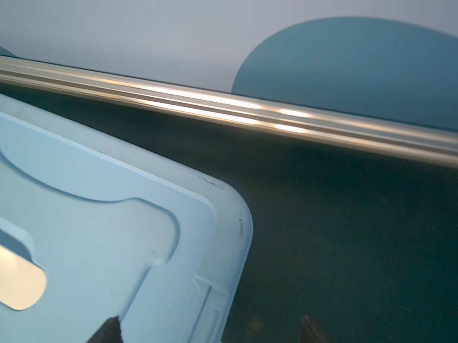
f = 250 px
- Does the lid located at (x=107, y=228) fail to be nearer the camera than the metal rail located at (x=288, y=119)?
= no
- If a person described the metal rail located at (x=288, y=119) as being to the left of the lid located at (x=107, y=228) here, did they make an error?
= yes
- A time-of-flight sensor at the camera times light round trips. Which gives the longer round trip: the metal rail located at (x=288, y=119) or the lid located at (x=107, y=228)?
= the metal rail
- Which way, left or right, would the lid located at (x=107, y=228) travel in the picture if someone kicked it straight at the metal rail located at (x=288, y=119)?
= right
